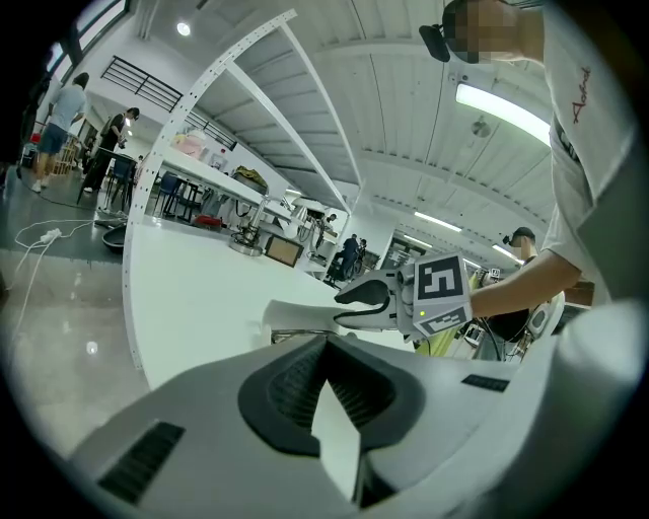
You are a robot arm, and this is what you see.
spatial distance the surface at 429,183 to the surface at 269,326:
11.7 feet.
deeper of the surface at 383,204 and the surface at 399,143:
The surface at 383,204.
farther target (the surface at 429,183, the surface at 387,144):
The surface at 429,183.
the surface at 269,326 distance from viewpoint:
0.6 feet.
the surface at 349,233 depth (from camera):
14.8 feet.
